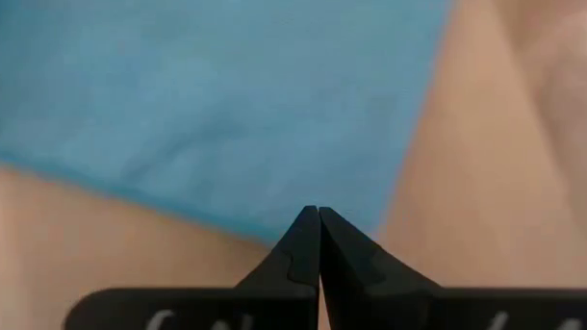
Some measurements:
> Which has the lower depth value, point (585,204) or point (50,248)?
Point (50,248).
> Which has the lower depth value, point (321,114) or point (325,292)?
Point (325,292).
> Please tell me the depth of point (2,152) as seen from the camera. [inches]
4.8 in.
